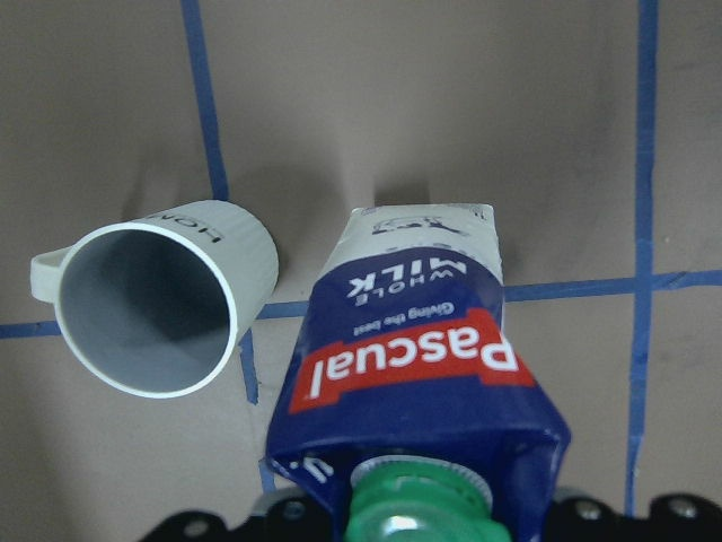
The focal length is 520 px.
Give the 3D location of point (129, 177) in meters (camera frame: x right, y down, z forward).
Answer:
(-0.141, -0.056, 0.315)

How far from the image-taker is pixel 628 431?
334 millimetres

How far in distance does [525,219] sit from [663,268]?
0.086 metres

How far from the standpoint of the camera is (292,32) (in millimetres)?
286

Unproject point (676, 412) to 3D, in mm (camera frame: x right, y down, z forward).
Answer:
(197, 89, 328)

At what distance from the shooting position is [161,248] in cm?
31.6

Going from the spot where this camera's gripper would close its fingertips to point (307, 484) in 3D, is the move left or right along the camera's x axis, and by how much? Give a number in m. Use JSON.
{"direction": "left", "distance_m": 0.024}

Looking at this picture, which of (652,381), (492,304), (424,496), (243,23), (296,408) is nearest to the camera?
(424,496)

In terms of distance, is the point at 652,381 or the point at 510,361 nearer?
the point at 510,361

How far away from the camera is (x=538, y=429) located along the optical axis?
105 mm

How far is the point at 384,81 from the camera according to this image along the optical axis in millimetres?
290

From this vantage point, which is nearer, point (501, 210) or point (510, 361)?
point (510, 361)

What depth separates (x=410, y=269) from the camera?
0.160 metres

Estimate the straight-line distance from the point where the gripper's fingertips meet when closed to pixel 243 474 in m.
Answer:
0.241

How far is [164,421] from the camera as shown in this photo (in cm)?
35.9

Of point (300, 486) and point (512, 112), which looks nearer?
point (300, 486)

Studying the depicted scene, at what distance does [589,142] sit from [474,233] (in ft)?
0.458

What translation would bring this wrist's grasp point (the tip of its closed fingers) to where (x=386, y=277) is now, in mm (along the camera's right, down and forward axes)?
(-5, -56, 0)

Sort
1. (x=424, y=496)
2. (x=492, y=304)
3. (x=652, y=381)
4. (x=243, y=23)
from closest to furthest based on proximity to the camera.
(x=424, y=496) → (x=492, y=304) → (x=243, y=23) → (x=652, y=381)

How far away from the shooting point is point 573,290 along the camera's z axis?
313 millimetres

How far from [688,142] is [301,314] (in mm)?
242

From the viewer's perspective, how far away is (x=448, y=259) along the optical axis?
16.4cm

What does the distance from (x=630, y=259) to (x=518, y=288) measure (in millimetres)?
65

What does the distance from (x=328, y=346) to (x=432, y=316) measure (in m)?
0.029

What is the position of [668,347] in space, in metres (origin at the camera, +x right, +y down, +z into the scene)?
(0.185, 0.046, 0.318)

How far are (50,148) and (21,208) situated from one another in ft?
0.144

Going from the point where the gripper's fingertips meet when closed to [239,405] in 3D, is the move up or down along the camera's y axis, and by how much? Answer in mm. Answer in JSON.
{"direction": "down", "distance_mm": 32}
